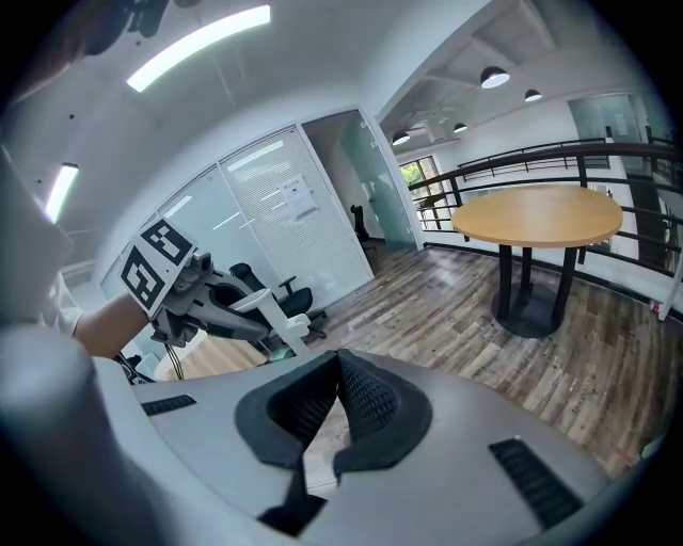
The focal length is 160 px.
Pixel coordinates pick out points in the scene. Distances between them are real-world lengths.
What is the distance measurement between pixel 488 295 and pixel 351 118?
290.0 centimetres

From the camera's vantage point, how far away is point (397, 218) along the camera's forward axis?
2.47 m

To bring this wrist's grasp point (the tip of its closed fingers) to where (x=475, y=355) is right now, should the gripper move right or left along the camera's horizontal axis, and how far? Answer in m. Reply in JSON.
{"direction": "right", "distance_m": 0.847}

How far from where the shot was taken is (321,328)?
71.21 inches

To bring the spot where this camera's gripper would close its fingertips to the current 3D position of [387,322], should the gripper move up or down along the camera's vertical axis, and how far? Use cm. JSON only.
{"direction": "down", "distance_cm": 44.2}

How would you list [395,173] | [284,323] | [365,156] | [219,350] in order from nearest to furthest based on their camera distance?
[284,323] → [219,350] → [395,173] → [365,156]

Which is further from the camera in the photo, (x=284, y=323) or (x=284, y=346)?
(x=284, y=346)

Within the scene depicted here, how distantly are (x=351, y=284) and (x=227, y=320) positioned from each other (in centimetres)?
209.5

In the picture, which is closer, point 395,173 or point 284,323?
point 284,323

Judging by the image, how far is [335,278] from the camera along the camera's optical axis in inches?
84.98

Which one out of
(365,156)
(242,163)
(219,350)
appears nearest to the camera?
(219,350)

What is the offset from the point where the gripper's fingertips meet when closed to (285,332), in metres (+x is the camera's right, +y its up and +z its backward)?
(-0.061, -0.028, -0.088)

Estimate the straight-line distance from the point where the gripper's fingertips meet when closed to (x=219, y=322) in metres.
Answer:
0.14

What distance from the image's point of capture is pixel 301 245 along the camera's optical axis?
1969 mm

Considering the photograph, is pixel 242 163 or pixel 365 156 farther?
pixel 365 156

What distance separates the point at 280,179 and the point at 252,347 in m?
1.93

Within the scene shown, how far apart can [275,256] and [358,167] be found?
2151mm

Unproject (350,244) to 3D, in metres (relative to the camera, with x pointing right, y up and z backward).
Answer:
(0.157, 0.323, -2.119)

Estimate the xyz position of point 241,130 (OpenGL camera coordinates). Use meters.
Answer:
(-1.236, 1.769, -1.490)

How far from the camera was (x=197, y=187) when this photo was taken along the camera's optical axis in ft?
4.93

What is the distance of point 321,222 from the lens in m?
1.97

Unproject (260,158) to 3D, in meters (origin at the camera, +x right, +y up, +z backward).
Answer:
(-0.947, 1.352, -1.630)

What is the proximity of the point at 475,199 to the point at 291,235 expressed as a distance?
1.87 m

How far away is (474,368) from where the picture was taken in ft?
2.26

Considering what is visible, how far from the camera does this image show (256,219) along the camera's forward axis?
5.829 feet

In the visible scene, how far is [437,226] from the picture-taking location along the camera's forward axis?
8.251 feet

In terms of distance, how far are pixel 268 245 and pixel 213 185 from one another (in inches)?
41.48
